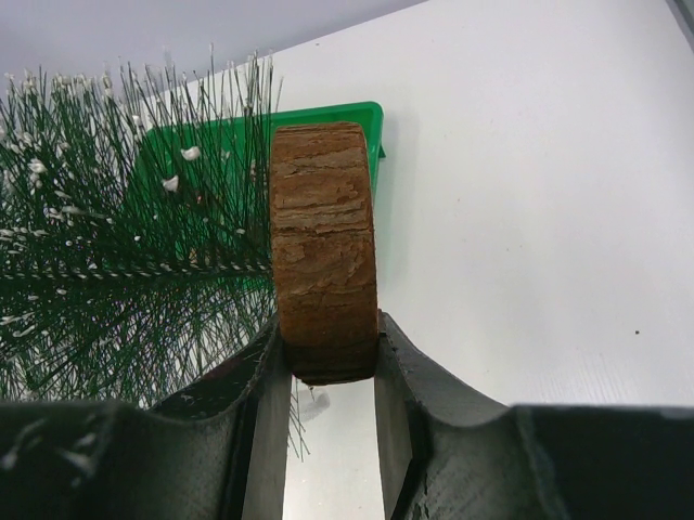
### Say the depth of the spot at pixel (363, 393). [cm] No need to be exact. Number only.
47

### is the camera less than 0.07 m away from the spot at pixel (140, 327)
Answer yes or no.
no

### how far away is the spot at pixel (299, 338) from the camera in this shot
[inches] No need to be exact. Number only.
4

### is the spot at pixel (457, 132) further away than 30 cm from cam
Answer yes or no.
yes

